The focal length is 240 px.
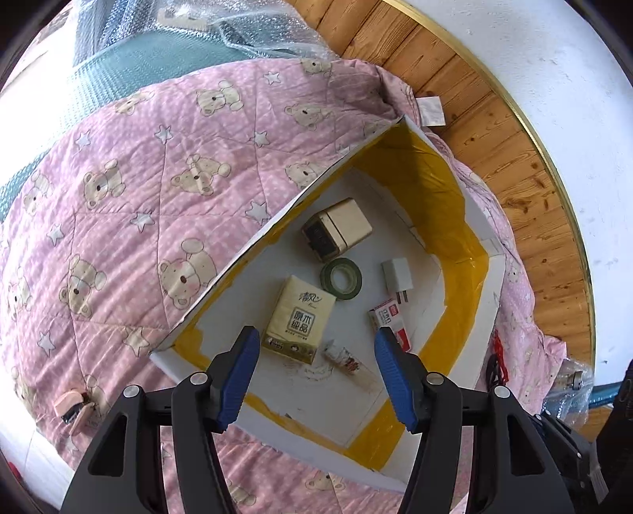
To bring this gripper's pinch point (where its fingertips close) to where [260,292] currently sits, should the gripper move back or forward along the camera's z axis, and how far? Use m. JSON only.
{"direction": "forward", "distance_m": 0.107}

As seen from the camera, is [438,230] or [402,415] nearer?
[402,415]

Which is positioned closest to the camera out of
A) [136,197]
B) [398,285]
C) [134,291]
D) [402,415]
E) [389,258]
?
[402,415]

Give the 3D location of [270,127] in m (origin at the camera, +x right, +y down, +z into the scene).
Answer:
(-0.061, -0.187, 0.283)

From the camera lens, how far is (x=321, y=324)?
0.764 feet

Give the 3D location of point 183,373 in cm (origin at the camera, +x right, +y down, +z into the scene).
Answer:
(-7.1, 5.7, 10.7)

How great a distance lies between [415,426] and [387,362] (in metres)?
0.036

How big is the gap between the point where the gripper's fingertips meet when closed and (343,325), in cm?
14.3

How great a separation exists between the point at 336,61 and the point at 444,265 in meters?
0.417

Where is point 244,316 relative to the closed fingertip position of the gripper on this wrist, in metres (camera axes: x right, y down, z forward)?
(-0.069, 0.012, 0.095)

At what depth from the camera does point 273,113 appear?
0.280m

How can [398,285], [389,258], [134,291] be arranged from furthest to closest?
[389,258] → [398,285] → [134,291]

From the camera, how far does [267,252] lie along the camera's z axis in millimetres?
249

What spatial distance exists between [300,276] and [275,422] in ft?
0.503

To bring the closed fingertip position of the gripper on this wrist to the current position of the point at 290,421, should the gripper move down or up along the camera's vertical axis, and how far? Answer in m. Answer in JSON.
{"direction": "down", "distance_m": 0.112}

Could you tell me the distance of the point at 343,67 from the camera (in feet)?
1.040

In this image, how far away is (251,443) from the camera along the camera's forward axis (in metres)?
0.196

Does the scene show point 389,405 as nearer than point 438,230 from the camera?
Yes

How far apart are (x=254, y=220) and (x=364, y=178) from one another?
0.552ft

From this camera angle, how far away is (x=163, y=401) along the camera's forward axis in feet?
0.215

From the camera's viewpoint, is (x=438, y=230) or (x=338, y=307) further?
(x=438, y=230)

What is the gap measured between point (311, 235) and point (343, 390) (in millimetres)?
177

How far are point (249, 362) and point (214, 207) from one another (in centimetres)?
19.0

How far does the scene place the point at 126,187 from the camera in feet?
0.674

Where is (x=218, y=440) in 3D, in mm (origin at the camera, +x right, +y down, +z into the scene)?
(-98, 173, 183)

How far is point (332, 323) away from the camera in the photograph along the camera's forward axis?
0.262 m

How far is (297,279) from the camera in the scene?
0.759 feet
